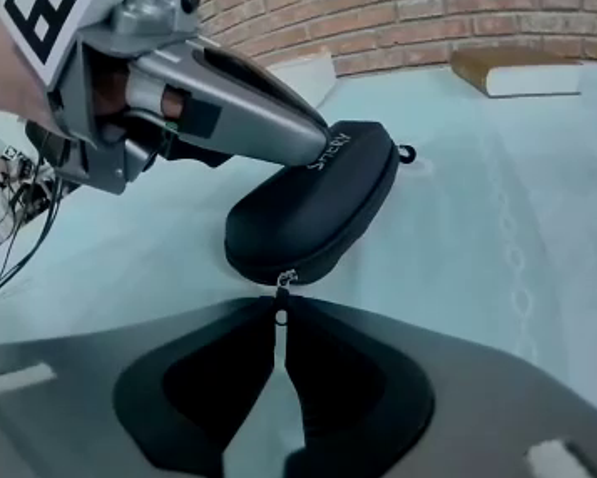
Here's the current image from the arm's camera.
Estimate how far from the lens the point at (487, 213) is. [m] 0.159
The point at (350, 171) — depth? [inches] 5.9
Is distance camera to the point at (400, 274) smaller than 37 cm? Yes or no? Yes.
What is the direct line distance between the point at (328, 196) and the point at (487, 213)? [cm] 12.0
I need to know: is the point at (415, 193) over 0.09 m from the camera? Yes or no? Yes.
